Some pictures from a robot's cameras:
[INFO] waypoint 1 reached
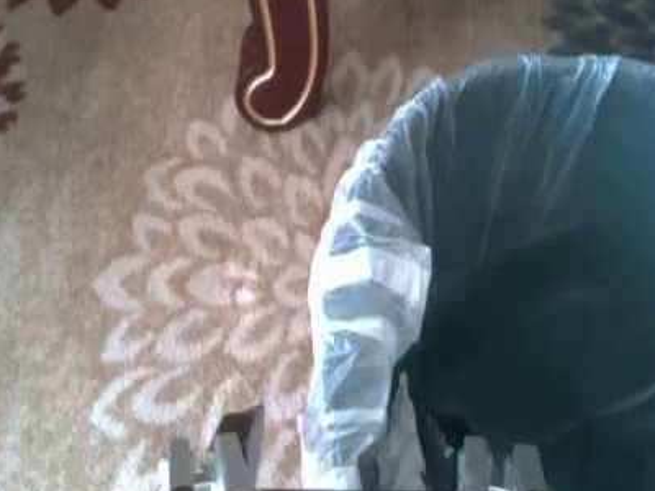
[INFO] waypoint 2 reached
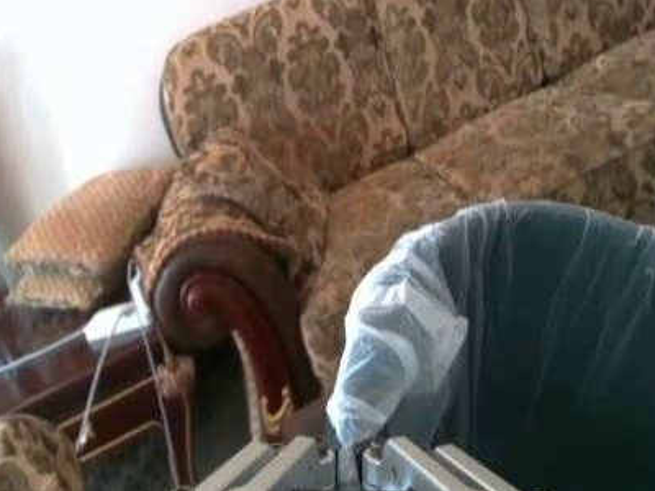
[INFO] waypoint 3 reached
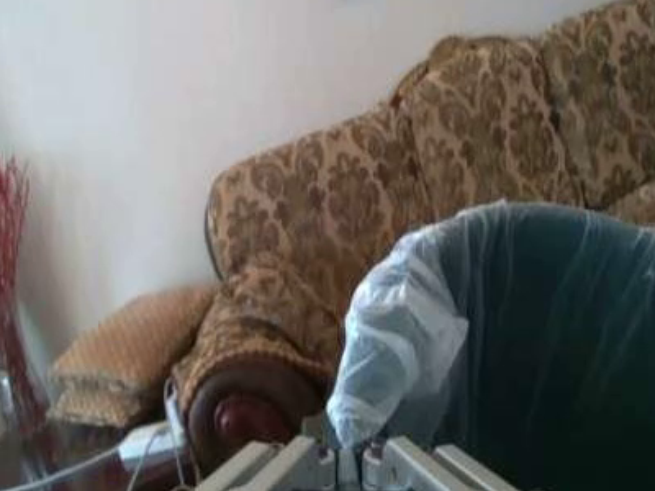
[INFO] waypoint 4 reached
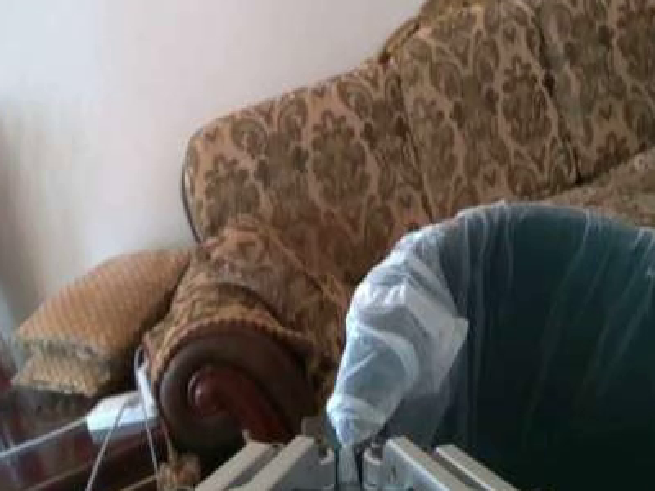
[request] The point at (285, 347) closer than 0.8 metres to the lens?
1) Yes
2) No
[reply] 2
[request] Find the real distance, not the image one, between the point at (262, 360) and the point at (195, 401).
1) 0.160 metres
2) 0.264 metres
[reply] 1
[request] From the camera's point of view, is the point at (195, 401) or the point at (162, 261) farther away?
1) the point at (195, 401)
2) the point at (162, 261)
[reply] 2
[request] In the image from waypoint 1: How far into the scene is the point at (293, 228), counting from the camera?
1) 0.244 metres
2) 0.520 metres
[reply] 2
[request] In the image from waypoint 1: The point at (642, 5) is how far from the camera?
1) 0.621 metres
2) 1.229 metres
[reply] 1
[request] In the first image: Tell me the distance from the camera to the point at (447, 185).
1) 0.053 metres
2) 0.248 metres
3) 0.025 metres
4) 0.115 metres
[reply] 2
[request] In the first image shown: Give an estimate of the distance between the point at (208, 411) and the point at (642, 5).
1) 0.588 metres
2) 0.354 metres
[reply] 1
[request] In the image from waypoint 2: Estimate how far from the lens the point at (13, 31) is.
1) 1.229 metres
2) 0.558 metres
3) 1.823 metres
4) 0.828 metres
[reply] 3
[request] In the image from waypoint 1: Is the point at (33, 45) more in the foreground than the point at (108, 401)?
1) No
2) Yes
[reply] 1
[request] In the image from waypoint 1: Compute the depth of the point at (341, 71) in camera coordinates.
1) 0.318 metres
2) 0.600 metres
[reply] 2
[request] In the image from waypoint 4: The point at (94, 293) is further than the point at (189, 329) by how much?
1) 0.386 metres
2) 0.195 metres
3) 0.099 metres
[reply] 1
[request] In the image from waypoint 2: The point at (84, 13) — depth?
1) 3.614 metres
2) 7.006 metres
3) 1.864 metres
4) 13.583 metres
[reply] 3
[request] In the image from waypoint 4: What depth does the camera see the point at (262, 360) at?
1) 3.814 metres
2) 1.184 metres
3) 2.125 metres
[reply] 2
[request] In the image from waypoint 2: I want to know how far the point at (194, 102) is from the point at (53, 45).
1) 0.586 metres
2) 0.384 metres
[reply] 1
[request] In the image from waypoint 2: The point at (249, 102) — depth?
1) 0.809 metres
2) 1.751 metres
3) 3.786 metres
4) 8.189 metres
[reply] 2
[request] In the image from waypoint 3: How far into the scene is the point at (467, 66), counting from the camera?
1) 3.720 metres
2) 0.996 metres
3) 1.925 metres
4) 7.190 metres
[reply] 3
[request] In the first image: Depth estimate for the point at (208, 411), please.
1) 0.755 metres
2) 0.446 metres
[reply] 2
